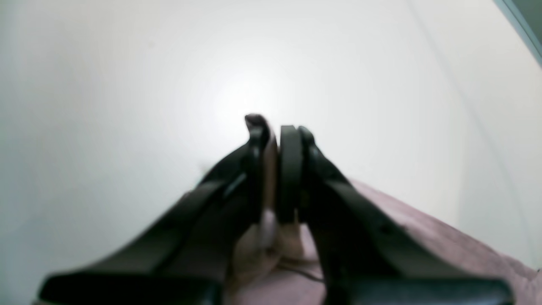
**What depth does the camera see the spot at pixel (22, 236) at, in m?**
0.108 metres

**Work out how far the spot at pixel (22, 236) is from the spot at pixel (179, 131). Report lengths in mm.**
90 millimetres

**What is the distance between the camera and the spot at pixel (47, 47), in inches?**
5.2 inches

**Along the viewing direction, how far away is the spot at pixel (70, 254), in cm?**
11.3 centimetres

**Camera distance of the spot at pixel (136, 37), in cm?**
15.1 centimetres

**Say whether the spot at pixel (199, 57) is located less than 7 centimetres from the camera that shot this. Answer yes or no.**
no

